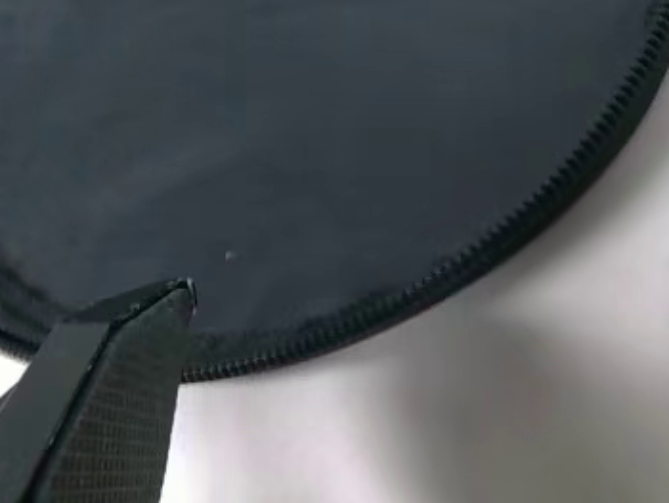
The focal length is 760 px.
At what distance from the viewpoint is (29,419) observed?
0.07m

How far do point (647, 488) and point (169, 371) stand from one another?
6.4 centimetres

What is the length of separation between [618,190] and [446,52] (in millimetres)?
39

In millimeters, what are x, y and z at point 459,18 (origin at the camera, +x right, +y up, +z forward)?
(23, 42, 134)

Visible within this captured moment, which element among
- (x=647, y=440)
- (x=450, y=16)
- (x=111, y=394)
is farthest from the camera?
(x=450, y=16)

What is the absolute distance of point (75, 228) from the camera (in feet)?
0.50

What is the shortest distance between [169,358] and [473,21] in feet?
0.26

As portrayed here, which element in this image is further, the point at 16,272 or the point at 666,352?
the point at 16,272

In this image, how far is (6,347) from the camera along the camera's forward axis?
147 millimetres

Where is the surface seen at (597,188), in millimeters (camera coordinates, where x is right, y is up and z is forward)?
(42, 10, 117)

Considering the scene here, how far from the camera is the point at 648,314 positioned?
0.11 meters

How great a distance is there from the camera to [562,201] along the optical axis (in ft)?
0.38

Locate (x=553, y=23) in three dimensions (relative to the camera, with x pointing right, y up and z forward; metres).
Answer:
(0.037, 0.039, 0.126)

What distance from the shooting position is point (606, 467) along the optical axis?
0.337ft

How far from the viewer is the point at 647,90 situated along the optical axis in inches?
4.54

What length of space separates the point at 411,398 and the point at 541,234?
33mm

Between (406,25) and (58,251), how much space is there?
82mm

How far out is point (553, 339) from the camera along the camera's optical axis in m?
0.11

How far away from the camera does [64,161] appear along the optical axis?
162 millimetres

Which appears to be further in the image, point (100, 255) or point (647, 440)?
point (100, 255)

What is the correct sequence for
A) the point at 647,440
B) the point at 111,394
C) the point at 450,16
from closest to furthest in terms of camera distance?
the point at 111,394 → the point at 647,440 → the point at 450,16

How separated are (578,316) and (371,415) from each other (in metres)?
0.04

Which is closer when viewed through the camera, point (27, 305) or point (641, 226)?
point (641, 226)
